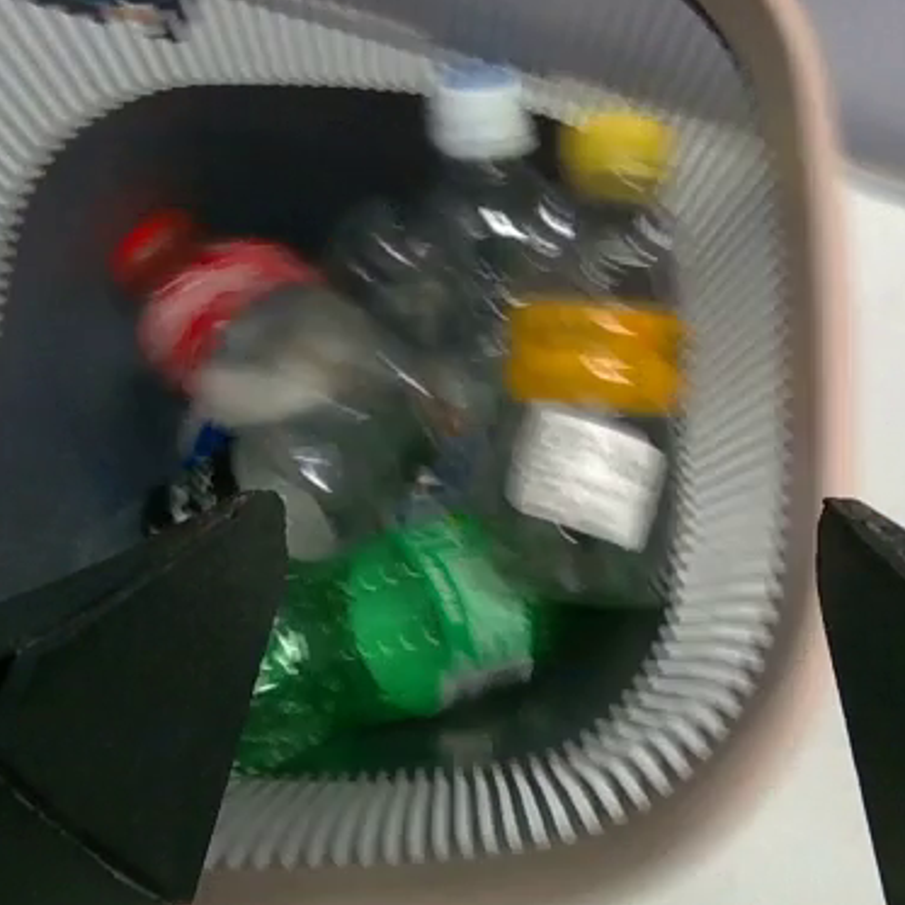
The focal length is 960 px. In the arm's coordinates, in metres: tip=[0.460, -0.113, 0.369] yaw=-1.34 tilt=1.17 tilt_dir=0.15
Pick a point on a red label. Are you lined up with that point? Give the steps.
Red label: pixel (224, 302)
Where the gripper would land if lowered vertically: (470, 597)
Gap right in the picture ≈ -0.092 m
Gap up in the picture ≈ 0.108 m
Picture right, in the arm's axes = (cos(yaw), sin(yaw)) = (cos(-1.34), sin(-1.34)) = (0.229, -0.973)
Picture up, in the arm's axes = (-sin(yaw), cos(yaw)) = (0.973, 0.229)
Move = gap right * picture right + gap up * picture up = -0.092 * (0.229, -0.973) + 0.108 * (0.973, 0.229) = (0.084, 0.114) m
Target = tip + move = (0.460, -0.113) + (0.084, 0.114) = (0.544, 0.001) m
Length of the move = sqrt(0.084^2 + 0.114^2) = 0.142 m
Lined up (within 0.02 m)? 0.142 >= 0.02, so no
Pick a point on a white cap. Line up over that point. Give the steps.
White cap: pixel (479, 120)
Where the gripper would land if lowered vertically: (470, 597)
Gap right in the picture ≈ -0.006 m
Gap up in the picture ≈ 0.142 m
Picture right, in the arm's axes = (cos(yaw), sin(yaw)) = (cos(-1.34), sin(-1.34)) = (0.229, -0.973)
Picture up, in the arm's axes = (-sin(yaw), cos(yaw)) = (0.973, 0.229)
Move = gap right * picture right + gap up * picture up = -0.006 * (0.229, -0.973) + 0.142 * (0.973, 0.229) = (0.137, 0.038) m
Target = tip + move = (0.460, -0.113) + (0.137, 0.038) = (0.597, -0.075) m
Length of the move = sqrt(0.137^2 + 0.038^2) = 0.142 m
Already lined up (within 0.02 m)? 0.142 >= 0.02, so no
